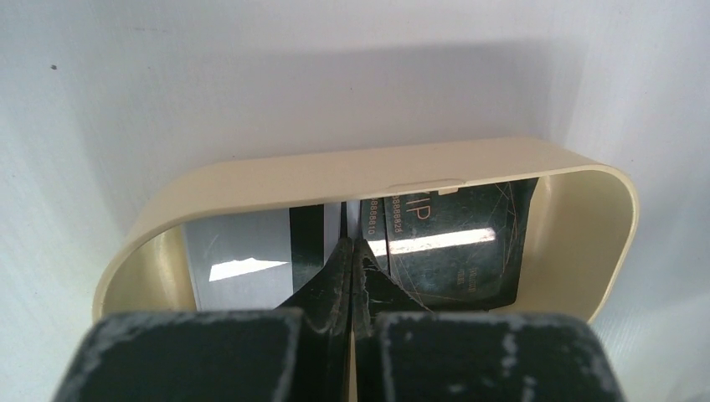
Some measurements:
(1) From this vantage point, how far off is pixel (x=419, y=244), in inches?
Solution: 6.2 in.
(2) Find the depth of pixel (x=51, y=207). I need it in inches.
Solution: 4.7 in.
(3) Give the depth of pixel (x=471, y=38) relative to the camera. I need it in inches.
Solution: 5.2 in.
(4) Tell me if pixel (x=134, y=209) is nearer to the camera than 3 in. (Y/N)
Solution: N.
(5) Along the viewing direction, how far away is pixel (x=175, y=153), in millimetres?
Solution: 122 mm.
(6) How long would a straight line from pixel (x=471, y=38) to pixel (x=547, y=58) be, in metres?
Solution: 0.037 m.
